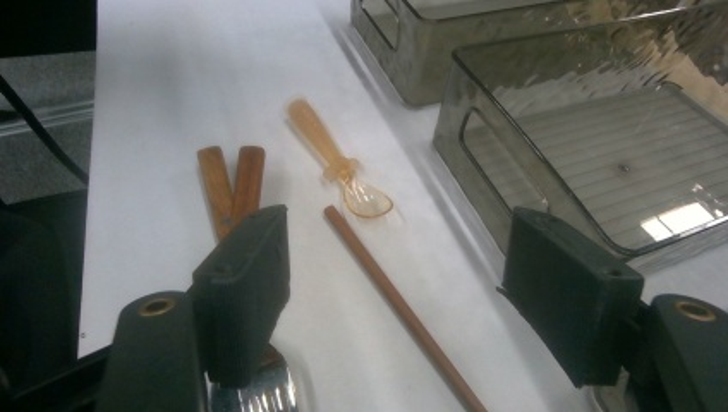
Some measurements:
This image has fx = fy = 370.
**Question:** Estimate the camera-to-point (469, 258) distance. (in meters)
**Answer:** 0.234 metres.

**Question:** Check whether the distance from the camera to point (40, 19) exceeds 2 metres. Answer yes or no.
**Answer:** No.

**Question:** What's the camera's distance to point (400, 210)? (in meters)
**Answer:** 0.252 metres.

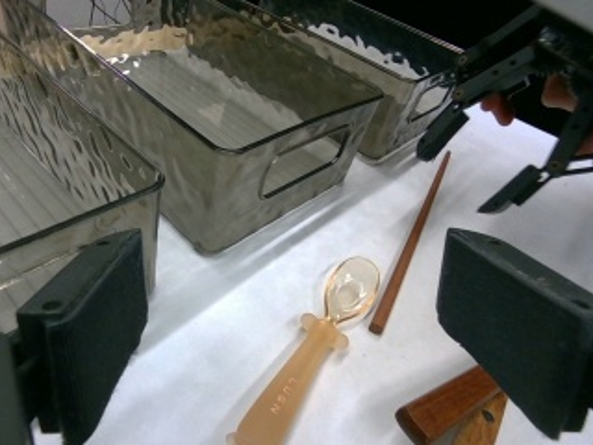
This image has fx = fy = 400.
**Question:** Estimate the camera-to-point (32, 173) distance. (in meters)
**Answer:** 0.243 metres.

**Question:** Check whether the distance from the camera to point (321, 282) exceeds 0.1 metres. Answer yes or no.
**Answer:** Yes.

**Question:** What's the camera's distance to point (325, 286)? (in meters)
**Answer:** 0.246 metres.

